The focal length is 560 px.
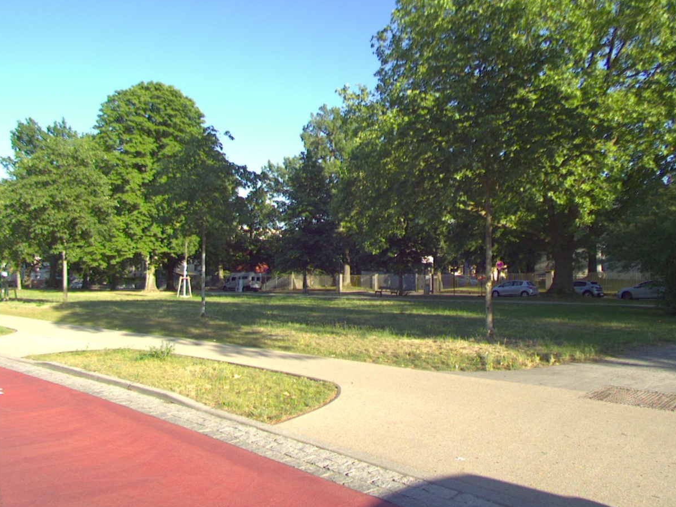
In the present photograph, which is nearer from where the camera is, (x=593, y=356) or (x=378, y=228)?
(x=593, y=356)

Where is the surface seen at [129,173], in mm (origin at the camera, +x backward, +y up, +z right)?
(-47233, 6653, -17719)

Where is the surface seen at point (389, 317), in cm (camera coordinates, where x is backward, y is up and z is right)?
(-1854, -205, 169)

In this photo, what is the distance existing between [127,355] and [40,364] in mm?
1510

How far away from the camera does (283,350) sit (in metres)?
10.9

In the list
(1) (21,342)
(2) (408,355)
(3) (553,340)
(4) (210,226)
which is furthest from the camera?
(4) (210,226)

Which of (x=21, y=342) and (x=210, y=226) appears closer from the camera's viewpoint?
(x=21, y=342)

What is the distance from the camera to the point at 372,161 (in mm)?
26706

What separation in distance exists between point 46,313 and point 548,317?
61.5 ft

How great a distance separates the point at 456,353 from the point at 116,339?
8.43 metres

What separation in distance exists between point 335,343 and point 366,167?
58.5 feet

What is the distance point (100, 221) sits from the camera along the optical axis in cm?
2524

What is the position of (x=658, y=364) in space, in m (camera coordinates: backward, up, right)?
(-8.31, -1.58, 4.71)

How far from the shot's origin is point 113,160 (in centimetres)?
4662

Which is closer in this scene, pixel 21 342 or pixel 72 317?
pixel 21 342

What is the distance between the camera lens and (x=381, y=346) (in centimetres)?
1052

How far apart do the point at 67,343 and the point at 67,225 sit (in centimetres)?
1232

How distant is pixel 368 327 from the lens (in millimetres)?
14443

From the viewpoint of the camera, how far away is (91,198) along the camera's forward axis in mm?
24059

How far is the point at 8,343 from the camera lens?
13.6m

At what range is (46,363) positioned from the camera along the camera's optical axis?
31.6 feet

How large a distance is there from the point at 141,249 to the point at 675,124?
3975cm

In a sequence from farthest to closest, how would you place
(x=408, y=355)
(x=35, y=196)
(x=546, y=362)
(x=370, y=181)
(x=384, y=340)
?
(x=370, y=181), (x=35, y=196), (x=384, y=340), (x=408, y=355), (x=546, y=362)
